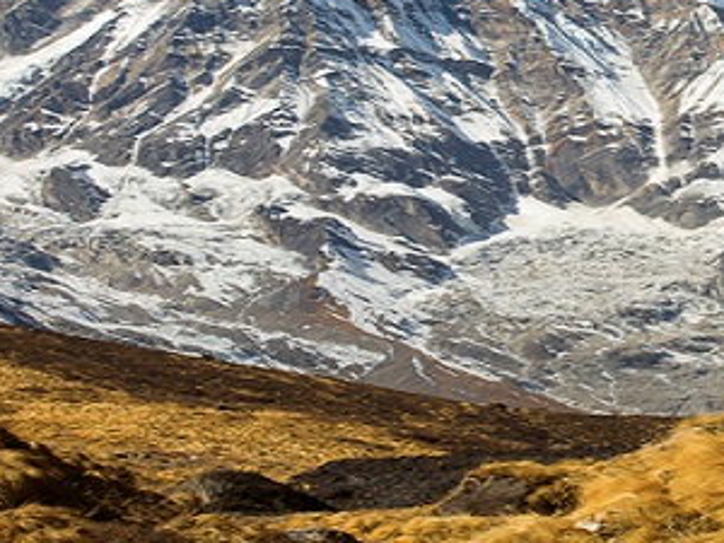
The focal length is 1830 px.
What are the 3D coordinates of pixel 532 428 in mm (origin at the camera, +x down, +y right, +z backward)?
(3598, 3952, -42506)

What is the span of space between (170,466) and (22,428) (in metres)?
4.41

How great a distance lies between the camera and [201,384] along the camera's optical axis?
43.2 m

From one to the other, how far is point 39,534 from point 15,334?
29.9m

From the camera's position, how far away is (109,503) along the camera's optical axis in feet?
80.2

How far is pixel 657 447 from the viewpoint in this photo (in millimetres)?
23888

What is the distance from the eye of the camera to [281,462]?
3242 cm

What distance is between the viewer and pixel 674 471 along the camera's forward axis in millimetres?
21229

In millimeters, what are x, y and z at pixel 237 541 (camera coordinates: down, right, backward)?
(3185, -1359, -22946)

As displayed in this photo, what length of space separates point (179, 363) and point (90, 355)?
3.20 m

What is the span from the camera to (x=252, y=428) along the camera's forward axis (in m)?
35.5

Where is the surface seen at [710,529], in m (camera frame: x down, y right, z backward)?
(2.57, 3.45, -18.11)

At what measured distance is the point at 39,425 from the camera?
34588 mm

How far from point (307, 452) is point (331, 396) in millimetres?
11063

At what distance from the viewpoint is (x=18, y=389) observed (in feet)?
127

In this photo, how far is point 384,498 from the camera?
1084 inches
